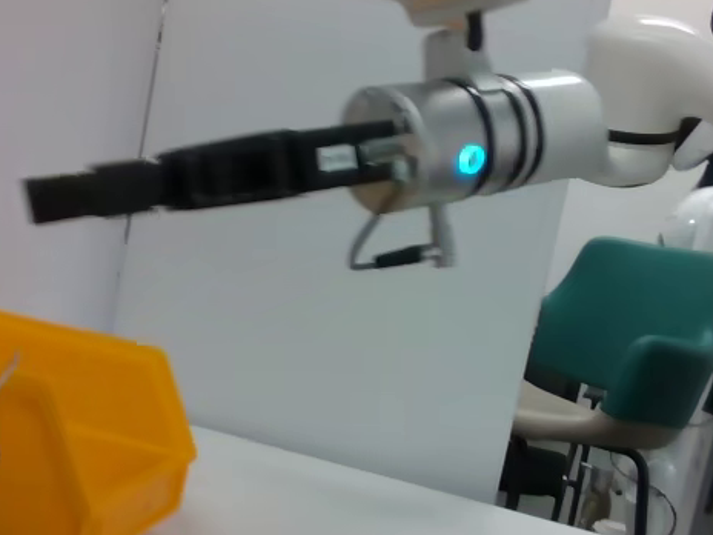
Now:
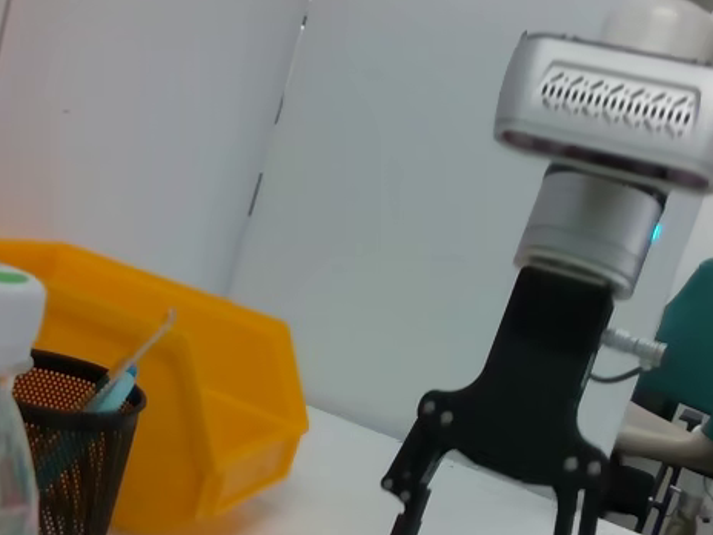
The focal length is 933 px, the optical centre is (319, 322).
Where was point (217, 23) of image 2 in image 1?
[64, 47]
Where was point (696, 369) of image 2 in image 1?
[591, 348]
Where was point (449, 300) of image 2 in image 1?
[337, 307]
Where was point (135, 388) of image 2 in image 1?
out of view
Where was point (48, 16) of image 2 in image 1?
out of view
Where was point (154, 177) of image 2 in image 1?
[13, 212]
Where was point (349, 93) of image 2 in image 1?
[214, 107]
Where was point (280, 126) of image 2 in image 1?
[147, 147]
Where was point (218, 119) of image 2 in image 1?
[78, 145]
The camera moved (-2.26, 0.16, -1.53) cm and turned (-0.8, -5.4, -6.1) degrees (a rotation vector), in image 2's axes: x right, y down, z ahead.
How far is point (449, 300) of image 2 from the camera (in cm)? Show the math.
Same point in image 1: (337, 307)
Lens distortion: small
With the camera's turn undone = (337, 307) rotated by (0.8, 5.4, 6.1) degrees = (427, 301)
Shift in x = 427 - 449 = -22 px
Pixels from centre = 427 - 319 = 108 px
Depth = (focal length * move right - pixels from centre * move ahead) / shift = (933 * (-2.26) - 108 * (-1.53)) / (-22) = (-2108.58 - (-165.24)) / (-22) = -1943.34 / (-22) = 88.3 cm
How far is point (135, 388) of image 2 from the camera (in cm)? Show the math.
Same point in image 1: out of view, so can't triangulate
Depth by eye: about 41.8 cm
